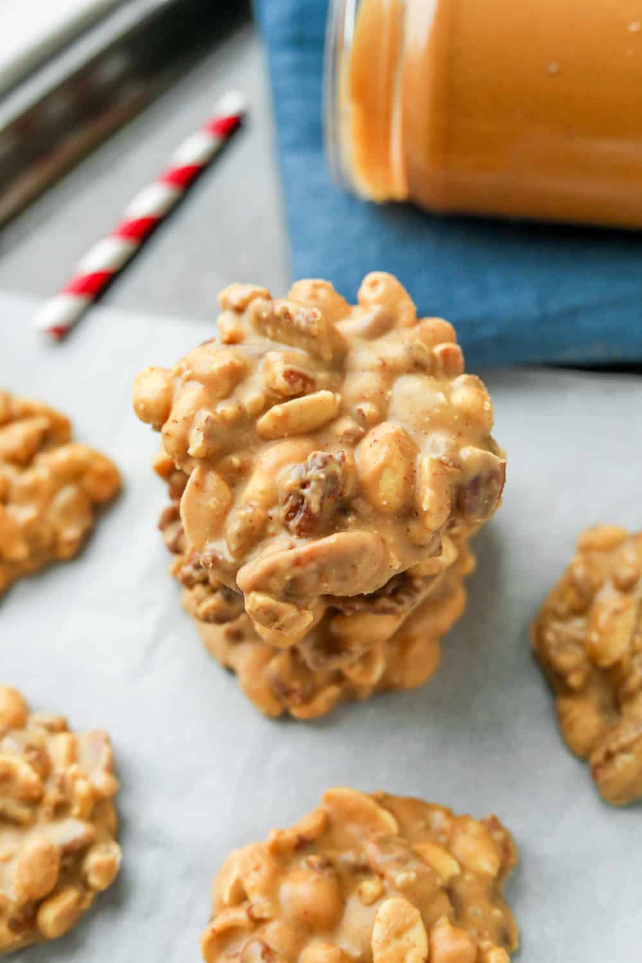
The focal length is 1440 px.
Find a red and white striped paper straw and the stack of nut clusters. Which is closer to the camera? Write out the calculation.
Red and white striped paper straw: pixel (140, 219), depth ≈ 30.5 cm
Stack of nut clusters: pixel (322, 488), depth ≈ 19.8 cm
Compare the depths: 19.8 < 30.5
Closer: stack of nut clusters
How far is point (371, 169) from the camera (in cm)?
27.3
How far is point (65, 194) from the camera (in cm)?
32.0
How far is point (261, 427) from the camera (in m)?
0.206
